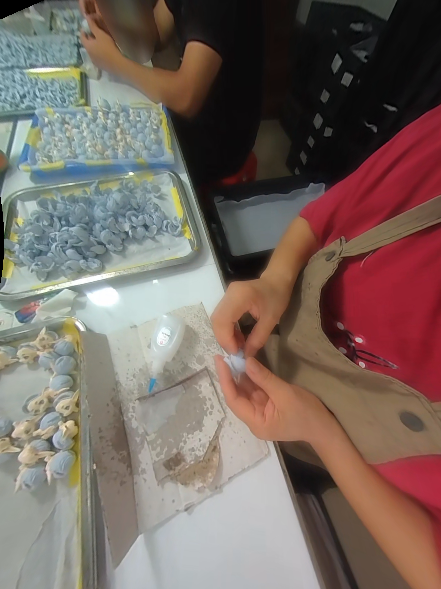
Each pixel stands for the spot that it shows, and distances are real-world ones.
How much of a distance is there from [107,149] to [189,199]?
0.768 feet

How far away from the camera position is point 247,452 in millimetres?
253

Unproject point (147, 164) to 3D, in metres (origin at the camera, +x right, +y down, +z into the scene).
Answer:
(-0.167, -0.298, 0.459)

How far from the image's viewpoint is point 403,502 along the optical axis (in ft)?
0.64

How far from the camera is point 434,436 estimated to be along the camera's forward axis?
0.487 feet

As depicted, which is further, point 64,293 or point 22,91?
point 22,91

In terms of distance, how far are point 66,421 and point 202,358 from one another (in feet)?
0.61

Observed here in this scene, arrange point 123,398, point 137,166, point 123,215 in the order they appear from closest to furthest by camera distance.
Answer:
point 123,398, point 123,215, point 137,166

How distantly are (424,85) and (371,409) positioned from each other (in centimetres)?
140.0

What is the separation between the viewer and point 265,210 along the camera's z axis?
0.82 metres

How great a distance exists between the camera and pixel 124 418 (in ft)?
0.86

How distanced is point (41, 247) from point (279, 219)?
2.591 feet

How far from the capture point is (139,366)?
0.964 ft

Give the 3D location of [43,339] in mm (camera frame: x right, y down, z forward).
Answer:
(-247, 63, 280)

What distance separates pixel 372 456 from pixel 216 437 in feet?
0.55

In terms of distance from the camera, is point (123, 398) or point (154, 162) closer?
point (123, 398)

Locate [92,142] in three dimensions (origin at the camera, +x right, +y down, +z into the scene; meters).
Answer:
(-0.299, -0.354, 0.469)

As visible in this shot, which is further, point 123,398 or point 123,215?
point 123,215

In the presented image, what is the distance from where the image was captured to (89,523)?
21.2cm

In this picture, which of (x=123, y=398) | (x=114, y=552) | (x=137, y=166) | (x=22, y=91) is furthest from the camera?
(x=22, y=91)

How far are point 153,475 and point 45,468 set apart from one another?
121mm

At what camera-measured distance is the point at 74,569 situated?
20.7 centimetres

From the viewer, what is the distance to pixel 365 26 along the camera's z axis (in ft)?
4.89
